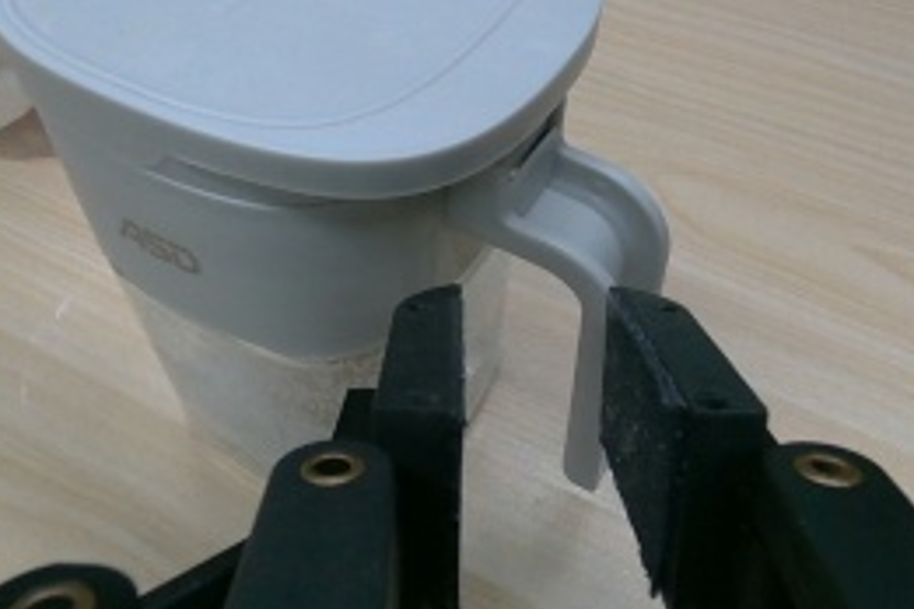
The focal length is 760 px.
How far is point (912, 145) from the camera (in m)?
0.280
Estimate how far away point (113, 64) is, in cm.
10.7
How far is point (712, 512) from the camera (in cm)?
7.6
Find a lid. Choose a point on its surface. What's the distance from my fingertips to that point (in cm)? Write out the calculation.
Where the fingertips would meet: at (528, 345), depth ≈ 11.2 cm
Lid: at (341, 26), depth ≈ 11.7 cm
Ahead = object depth − fingertip depth = 11.7 − 11.2 = 0.5 cm
Right of the fingertips ≈ -2.8 cm
Down from the fingertips ≈ -4.9 cm
Total distance = √(ahead² + right² + down²) = √(0.5² + (-2.8)² + (-4.9)²) = 5.7 cm
